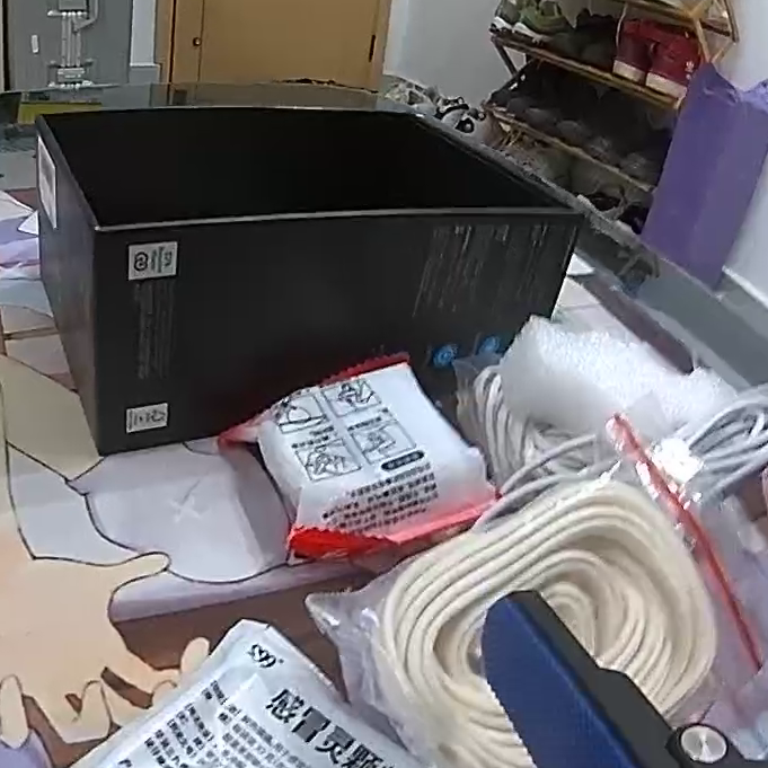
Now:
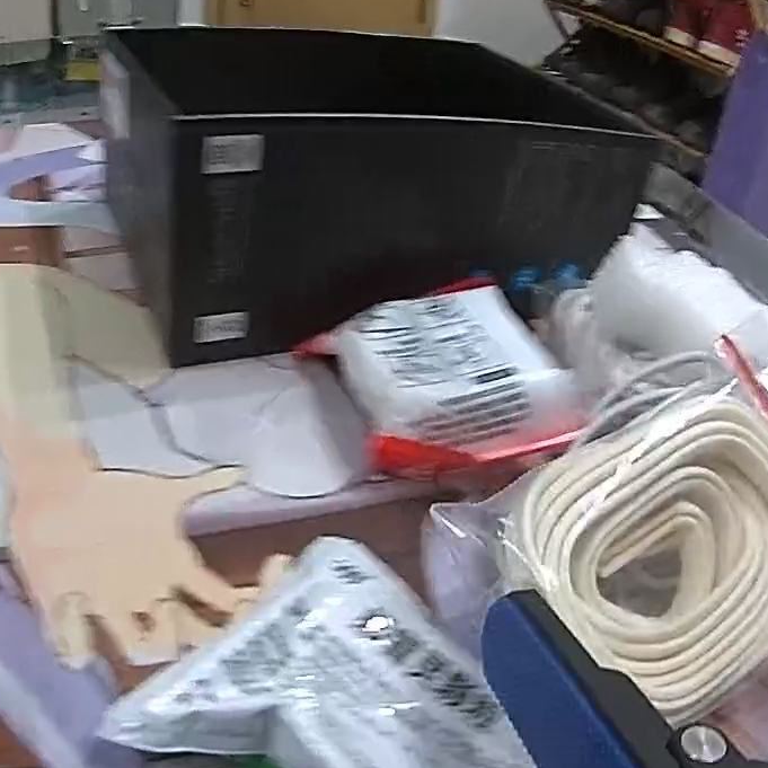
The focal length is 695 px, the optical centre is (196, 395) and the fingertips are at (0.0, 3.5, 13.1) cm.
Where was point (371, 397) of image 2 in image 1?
[287, 486]
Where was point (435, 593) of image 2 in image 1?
[342, 671]
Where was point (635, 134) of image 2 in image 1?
[555, 209]
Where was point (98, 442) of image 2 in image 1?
[31, 531]
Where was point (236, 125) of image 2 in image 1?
[152, 234]
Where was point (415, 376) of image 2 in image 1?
[326, 467]
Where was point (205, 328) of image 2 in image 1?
[132, 419]
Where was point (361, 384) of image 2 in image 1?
[277, 473]
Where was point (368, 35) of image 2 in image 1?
[296, 110]
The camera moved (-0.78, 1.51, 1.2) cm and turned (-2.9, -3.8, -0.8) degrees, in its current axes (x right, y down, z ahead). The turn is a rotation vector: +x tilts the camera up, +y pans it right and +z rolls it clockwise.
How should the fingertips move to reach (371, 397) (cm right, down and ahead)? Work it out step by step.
Match in image 1: (287, 486)
Lens distortion: small
With the camera's turn undone = (287, 486) rotated by (2.9, 3.8, 0.8) degrees = (333, 453)
Shift in y = 453 - 397 = 56 px
Pixels from centre = 453 - 395 = 58 px
Depth = (focal length * move down - pixels from centre * move ahead) / shift = (695 * 1.51 - 58 * 1.2) / 56 = (1049.45 - 69.6) / 56 = 979.85 / 56 = 17.5 cm
Right of the camera = (x - centre x) * depth / focal length = (371 - 196) * 17.5 / 695 = 4.4 cm
Down from the camera = (y - centre y) * depth / focal length = (397 - 395) * 17.5 / 695 = 0.1 cm
From the fingertips = (right, down, depth) - fingertips = (4.4, 0.1, 17.5) - (0.0, 3.5, 13.1) = (4.4, -3.4, 4.4) cm
If I closed now, would that point be between the fingertips? no
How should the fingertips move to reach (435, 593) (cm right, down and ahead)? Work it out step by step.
Match in image 1: (342, 671)
Lens distortion: too large to triangulate
Estimated depth: about 14.6 cm
Right of the camera: about 5.4 cm
Down from the camera: about 4.5 cm
From the fingertips = (right, down, depth) - fingertips = (5.4, 4.5, 14.6) - (0.0, 3.5, 13.1) = (5.4, 1.0, 1.5) cm
If I closed now, would that point be between the fingertips? no
